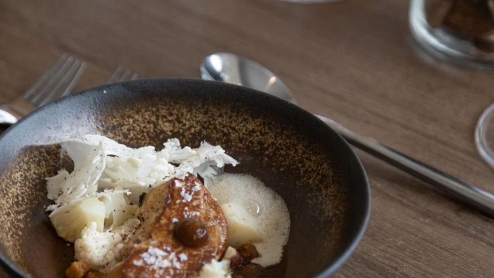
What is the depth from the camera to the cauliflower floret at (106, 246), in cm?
48.5
